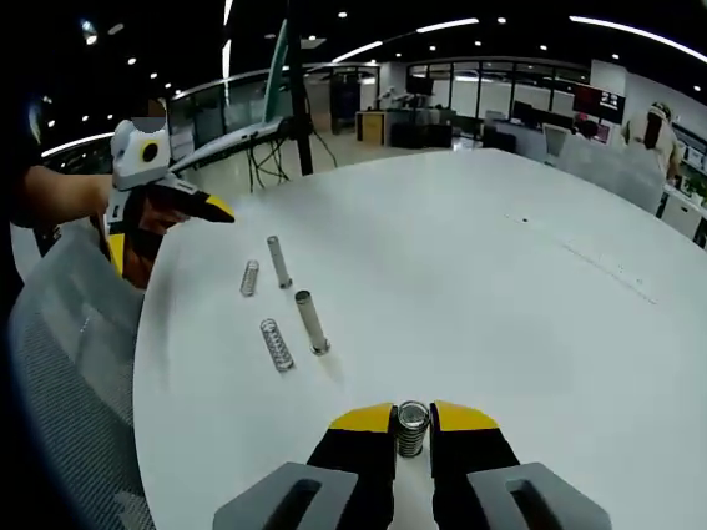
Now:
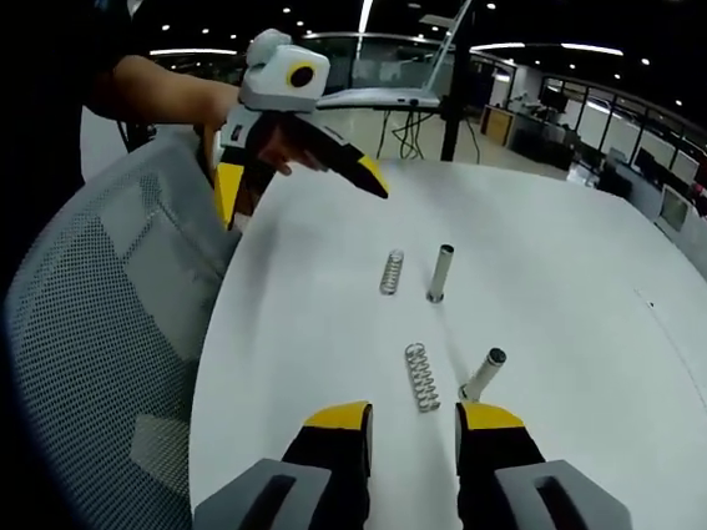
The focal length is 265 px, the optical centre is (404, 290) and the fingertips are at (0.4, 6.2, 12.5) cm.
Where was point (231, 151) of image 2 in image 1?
[114, 226]
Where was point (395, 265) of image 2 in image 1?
[252, 271]
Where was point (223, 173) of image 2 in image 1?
[113, 244]
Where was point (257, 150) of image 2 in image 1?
[137, 221]
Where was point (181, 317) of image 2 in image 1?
[114, 385]
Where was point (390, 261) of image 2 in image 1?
[247, 270]
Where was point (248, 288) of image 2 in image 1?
[155, 332]
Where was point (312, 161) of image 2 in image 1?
[178, 216]
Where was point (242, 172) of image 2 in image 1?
[124, 238]
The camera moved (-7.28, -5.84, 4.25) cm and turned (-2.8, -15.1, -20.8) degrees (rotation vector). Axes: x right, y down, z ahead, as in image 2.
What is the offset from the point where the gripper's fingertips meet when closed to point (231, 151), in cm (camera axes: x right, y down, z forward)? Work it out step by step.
In image 1: (114, 226)
Lens distortion: too large to triangulate
Estimated depth ≈ 14.3 cm
Right of the camera ≈ -12.6 cm
Down from the camera ≈ -10.1 cm
From the fingertips = (right, down, depth) - fingertips = (-12.6, -10.1, 14.3) - (0.4, 6.2, 12.5) = (-13.0, -16.3, 1.8) cm
Between the fingers? no
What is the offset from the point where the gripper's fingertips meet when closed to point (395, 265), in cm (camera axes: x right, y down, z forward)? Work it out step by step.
In image 1: (252, 271)
Lens distortion: too large to triangulate
Estimated depth ≈ 27.1 cm
Right of the camera = (x - centre x) * depth / focal length = (395 - 404) * 27.1 / 265 = -0.9 cm
Down from the camera = (y - centre y) * depth / focal length = (265 - 290) * 27.1 / 265 = -2.6 cm
From the fingertips = (right, down, depth) - fingertips = (-0.9, -2.6, 27.1) - (0.4, 6.2, 12.5) = (-1.3, -8.8, 14.6) cm
Between the fingers? no
